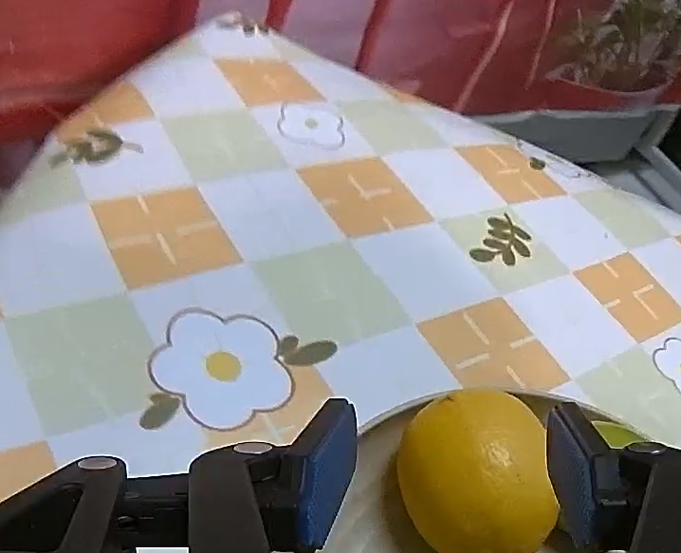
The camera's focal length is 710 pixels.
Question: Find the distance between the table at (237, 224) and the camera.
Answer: About 33.2 cm.

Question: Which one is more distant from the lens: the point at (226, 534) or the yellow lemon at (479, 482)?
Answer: The yellow lemon at (479, 482) is deeper.

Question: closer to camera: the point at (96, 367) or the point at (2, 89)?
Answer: I'd say the point at (96, 367).

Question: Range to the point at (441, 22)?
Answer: Maybe 82.3 cm.

